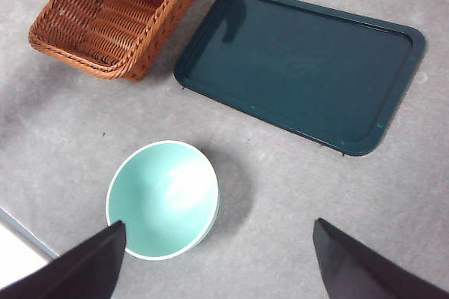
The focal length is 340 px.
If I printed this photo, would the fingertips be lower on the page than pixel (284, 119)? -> Yes.
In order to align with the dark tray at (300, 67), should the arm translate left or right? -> right
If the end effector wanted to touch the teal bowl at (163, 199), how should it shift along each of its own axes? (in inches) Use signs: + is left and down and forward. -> 2.6, 4.9, 9.4
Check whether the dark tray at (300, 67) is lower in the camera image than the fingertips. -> No.
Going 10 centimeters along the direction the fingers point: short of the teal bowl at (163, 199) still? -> Yes.
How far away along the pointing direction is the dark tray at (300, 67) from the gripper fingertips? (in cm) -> 30.5
